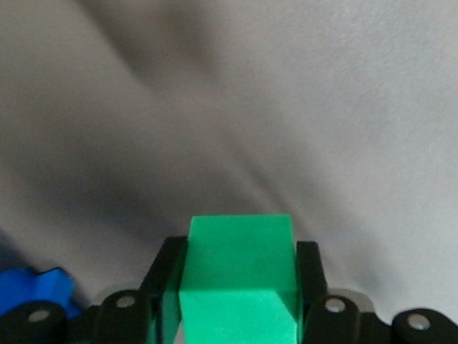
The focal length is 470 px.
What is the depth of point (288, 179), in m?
0.270
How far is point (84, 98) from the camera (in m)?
0.231
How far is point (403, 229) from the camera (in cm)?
30.2
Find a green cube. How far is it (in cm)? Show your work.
Position in the image: (239, 289)
Endpoints: (179, 292), (296, 290)
Size in pixels = √((296 − 179)² + (292 − 290)²) = 117 px
Actual size ≈ 3.2 cm
Depth = focal length × actual size ÷ size in pixels = 470 × 3.2 ÷ 117 = 12.9 cm
